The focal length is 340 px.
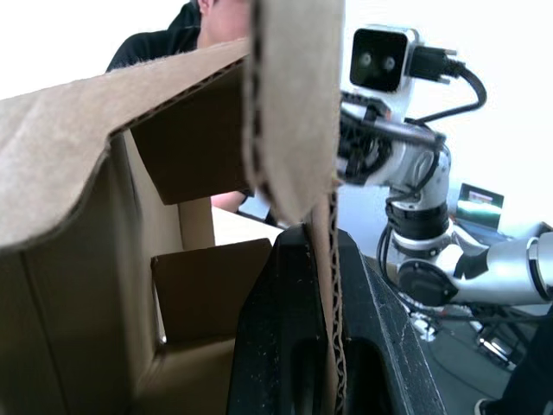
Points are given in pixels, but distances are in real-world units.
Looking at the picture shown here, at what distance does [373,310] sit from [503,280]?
13.78 inches

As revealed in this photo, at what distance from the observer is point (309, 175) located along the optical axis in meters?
0.061

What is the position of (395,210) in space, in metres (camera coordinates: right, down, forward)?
(0.128, 0.005, 0.365)

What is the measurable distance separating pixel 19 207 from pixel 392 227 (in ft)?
1.231

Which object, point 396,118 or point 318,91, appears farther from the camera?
point 396,118

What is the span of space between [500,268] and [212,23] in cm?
82.2

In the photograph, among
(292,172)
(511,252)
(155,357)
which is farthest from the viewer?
(511,252)

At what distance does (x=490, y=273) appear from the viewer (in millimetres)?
345

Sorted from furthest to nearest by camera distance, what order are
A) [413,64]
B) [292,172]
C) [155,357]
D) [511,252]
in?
[511,252]
[413,64]
[155,357]
[292,172]

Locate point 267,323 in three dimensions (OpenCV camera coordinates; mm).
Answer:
(-2, 22, 62)

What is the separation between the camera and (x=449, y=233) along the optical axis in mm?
379

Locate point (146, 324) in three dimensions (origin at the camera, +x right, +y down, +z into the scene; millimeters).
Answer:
(-57, 52, 150)

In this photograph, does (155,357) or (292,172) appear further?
(155,357)

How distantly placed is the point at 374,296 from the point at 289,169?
3.0 centimetres

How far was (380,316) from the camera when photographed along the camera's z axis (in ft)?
0.205

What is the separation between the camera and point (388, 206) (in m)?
0.370

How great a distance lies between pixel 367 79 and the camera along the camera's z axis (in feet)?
0.772

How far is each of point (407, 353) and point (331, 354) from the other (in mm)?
14

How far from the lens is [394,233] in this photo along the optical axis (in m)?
0.390

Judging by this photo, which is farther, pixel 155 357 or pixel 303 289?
pixel 155 357

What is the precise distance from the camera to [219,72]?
61 millimetres

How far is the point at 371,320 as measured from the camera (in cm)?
6.1

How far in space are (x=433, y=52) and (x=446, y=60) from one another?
10mm
